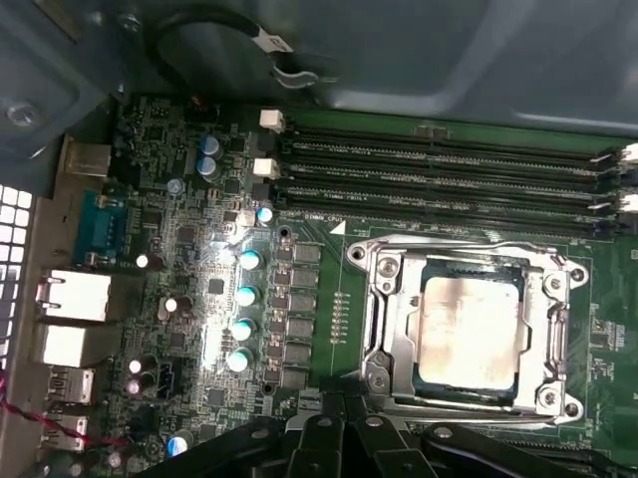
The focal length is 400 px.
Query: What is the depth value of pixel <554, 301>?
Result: 16.4cm
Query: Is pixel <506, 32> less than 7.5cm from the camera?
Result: no
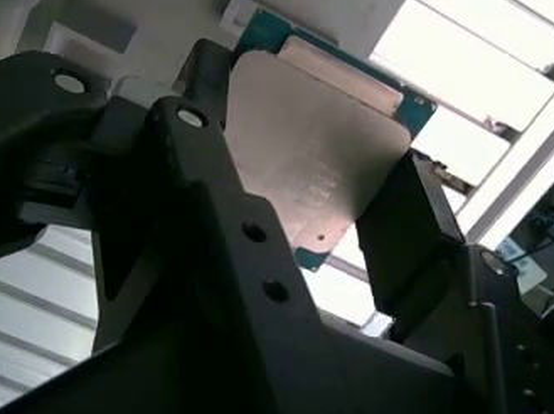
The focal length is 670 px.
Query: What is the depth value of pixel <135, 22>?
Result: 32.0cm
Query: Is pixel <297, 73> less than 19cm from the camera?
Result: yes
